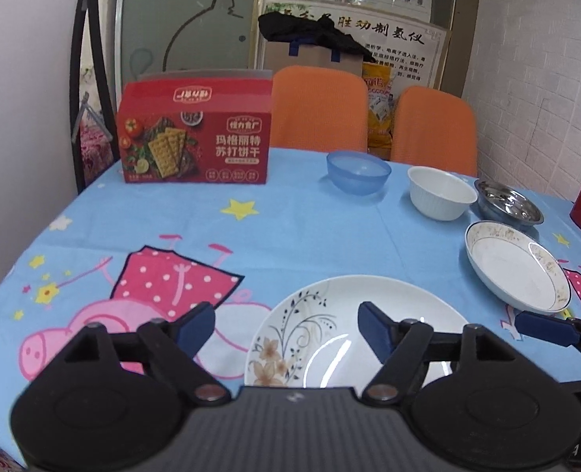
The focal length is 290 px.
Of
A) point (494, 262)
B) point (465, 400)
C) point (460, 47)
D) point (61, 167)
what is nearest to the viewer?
point (465, 400)

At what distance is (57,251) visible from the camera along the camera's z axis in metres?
0.266

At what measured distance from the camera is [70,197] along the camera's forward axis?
563 mm

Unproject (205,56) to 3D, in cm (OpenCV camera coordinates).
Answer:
(-43.0, -89.8, 123.4)

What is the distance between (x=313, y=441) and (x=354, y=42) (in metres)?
1.313

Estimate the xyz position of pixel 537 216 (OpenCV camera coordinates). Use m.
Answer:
(0.425, -0.034, 0.374)

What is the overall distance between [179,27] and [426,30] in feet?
4.007

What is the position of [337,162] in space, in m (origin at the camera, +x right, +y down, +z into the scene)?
(0.076, -0.118, 0.457)

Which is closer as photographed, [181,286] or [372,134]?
[181,286]

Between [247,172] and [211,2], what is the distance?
4.165 ft

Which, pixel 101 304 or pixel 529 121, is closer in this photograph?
pixel 101 304

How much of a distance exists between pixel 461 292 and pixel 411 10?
55.06 inches

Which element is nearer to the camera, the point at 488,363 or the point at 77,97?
the point at 488,363

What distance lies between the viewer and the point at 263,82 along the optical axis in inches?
14.73

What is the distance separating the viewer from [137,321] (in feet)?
0.707

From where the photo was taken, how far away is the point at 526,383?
49mm

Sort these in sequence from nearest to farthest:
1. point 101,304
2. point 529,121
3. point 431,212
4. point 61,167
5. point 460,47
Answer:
point 101,304 → point 431,212 → point 61,167 → point 529,121 → point 460,47

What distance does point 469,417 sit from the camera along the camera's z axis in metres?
0.044

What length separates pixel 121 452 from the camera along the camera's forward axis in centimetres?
3.6

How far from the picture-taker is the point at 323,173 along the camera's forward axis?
0.481 meters

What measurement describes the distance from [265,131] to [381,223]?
0.199 meters

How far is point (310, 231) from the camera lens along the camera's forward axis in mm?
343

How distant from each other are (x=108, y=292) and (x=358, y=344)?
0.226 meters
